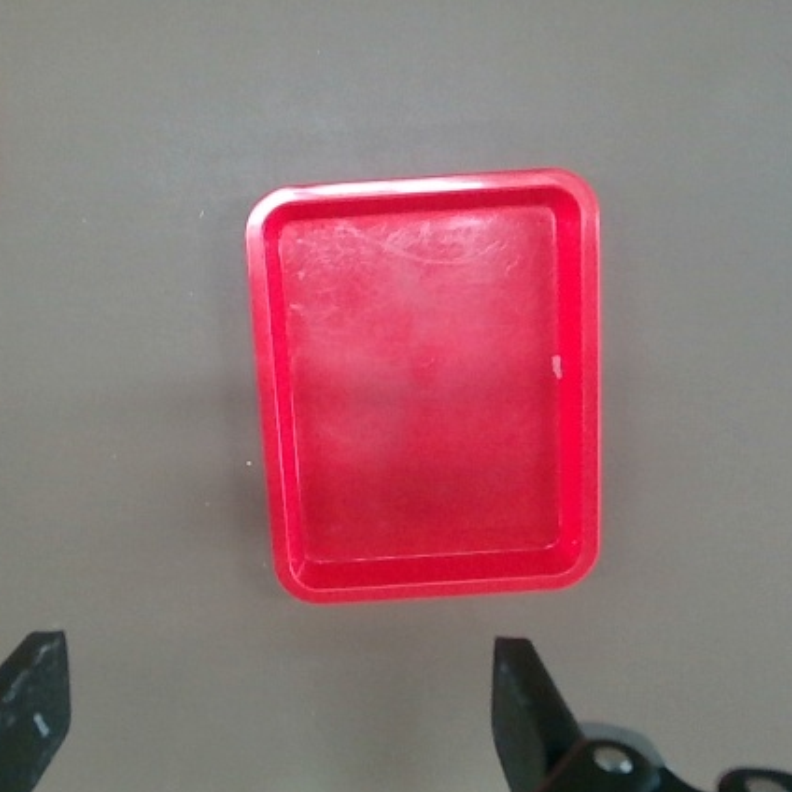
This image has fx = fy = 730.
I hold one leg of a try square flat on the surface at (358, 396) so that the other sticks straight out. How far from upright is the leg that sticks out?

0°

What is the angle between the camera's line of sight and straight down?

12°

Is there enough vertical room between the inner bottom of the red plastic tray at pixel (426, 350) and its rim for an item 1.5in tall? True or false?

false

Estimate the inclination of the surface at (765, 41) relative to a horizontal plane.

0°

